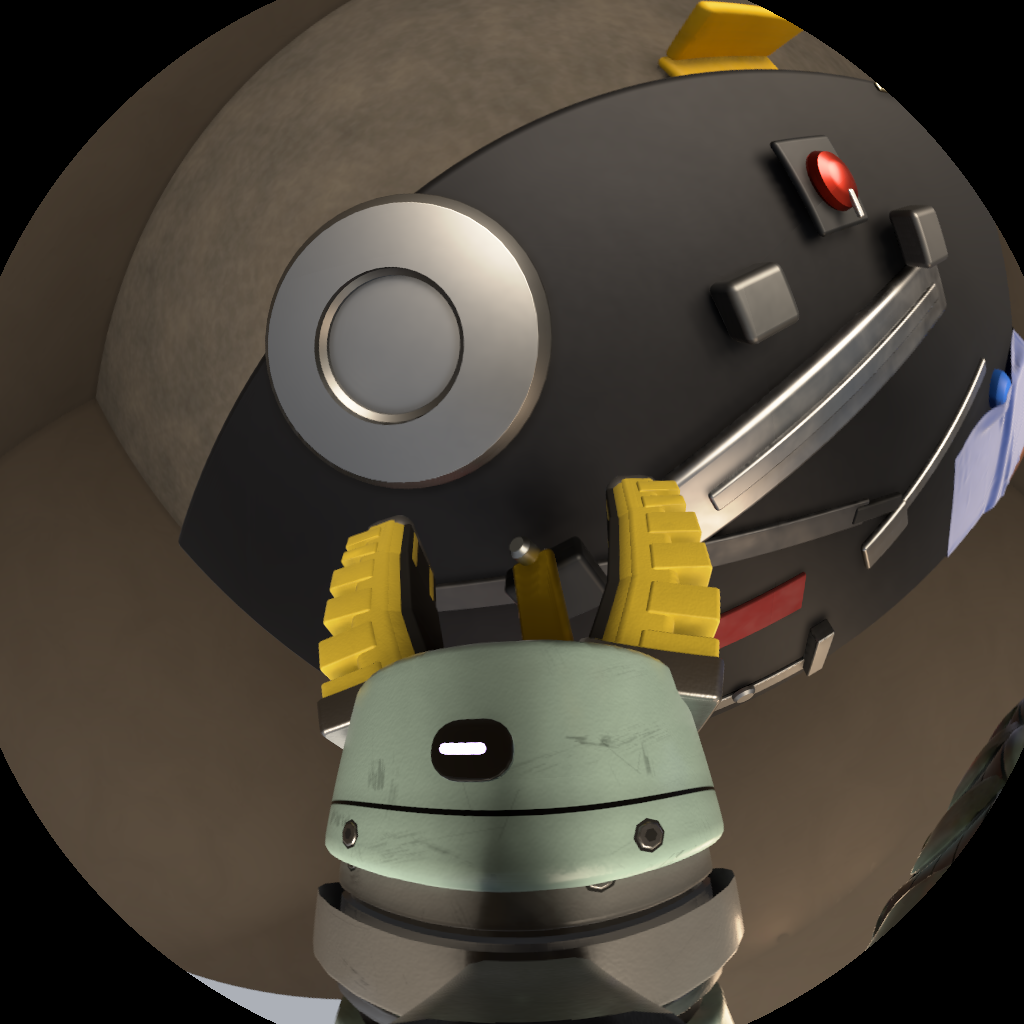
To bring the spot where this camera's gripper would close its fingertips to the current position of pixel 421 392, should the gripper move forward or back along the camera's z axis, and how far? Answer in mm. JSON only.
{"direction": "forward", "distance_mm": 126}

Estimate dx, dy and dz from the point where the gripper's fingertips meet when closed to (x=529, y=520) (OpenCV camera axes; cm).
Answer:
(1.5, -0.5, 18.4)

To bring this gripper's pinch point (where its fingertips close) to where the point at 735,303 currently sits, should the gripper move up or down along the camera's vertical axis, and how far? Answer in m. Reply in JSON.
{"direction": "up", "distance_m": 0.152}

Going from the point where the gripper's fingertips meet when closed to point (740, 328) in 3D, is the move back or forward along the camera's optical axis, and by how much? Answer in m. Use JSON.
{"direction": "forward", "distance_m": 0.058}

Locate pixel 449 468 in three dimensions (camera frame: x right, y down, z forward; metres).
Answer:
(-0.049, -0.034, 0.261)

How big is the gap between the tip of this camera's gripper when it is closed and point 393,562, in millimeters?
42

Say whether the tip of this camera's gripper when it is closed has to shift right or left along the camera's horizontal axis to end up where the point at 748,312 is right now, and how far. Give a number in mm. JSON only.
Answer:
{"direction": "right", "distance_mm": 159}

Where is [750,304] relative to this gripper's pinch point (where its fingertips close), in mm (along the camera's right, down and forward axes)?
(160, -152, 41)

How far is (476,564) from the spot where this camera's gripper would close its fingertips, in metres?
0.222

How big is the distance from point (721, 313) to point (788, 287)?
6.0 cm

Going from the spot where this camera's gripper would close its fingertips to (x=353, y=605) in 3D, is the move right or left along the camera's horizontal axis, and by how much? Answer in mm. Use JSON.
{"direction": "left", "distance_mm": 42}

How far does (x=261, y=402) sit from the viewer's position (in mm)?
246

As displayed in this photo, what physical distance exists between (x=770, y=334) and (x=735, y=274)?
5.0 cm

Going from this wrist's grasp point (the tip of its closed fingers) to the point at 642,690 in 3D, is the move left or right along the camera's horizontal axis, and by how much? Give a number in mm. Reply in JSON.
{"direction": "right", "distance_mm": 18}

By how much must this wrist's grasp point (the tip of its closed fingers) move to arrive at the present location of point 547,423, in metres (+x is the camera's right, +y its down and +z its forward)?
(0.027, -0.080, 0.136)

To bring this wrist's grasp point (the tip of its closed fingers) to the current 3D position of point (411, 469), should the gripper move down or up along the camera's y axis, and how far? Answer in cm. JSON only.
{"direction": "up", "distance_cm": 4.6}

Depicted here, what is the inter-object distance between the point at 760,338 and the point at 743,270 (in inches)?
2.14

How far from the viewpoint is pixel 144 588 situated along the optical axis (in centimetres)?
101.2

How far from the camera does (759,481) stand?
24.5 cm

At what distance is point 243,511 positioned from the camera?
1.034ft
